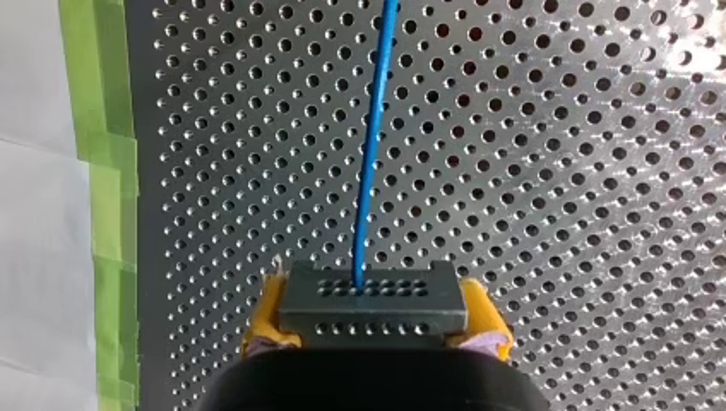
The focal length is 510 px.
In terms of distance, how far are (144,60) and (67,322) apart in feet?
0.85

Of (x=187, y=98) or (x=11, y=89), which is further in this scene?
(x=11, y=89)

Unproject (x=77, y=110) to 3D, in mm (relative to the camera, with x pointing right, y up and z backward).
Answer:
(-213, 81, -385)

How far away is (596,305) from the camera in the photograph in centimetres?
36.5

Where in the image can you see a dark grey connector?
(372, 303)

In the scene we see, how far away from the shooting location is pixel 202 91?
1.189 ft

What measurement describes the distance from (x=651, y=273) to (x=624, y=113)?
0.11m

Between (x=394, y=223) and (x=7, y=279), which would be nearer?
(x=394, y=223)

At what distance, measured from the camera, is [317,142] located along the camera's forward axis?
0.36 meters

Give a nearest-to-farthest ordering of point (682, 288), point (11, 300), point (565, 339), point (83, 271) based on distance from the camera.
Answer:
1. point (682, 288)
2. point (565, 339)
3. point (83, 271)
4. point (11, 300)

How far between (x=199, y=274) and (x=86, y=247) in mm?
101

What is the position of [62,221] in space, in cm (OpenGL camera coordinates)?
(-25.0, -0.1, -42.8)

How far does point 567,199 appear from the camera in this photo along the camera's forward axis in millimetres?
341

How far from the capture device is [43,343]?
19.28 inches

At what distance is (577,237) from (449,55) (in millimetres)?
149

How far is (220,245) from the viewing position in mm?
405

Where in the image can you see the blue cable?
(368,146)

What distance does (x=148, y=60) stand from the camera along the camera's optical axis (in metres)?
0.36

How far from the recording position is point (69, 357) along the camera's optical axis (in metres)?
0.49
